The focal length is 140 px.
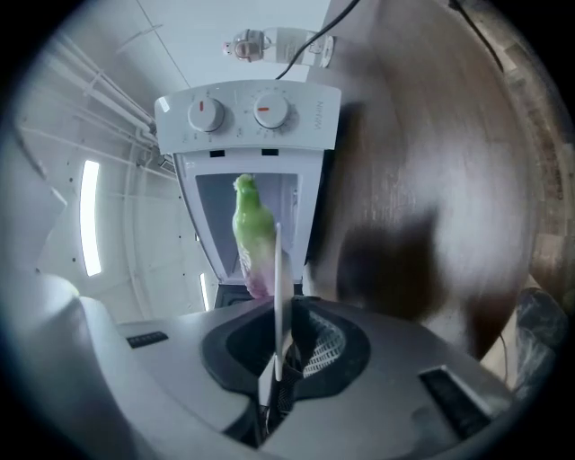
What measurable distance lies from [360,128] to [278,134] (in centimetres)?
9.4

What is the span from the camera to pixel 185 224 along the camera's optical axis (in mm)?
3244

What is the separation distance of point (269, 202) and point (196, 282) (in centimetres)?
455.5

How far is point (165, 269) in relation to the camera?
2445 millimetres

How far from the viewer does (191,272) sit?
3.43 metres

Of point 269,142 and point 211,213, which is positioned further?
point 211,213

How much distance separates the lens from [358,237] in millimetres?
138

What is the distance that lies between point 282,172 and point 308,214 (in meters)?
0.09

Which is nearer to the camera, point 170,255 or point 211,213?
point 211,213

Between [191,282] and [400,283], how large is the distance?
186.76 inches

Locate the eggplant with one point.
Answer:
(253, 234)

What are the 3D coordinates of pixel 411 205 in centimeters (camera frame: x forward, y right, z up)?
(7.2, 8.3, 1.4)

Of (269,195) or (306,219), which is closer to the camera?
(306,219)

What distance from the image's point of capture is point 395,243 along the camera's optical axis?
8.7 cm

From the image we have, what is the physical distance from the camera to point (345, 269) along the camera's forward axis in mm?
163

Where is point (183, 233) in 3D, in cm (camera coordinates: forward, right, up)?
(317.2, -286.8, -17.4)

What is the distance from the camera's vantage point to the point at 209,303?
374.1cm

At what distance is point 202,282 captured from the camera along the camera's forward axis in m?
3.61
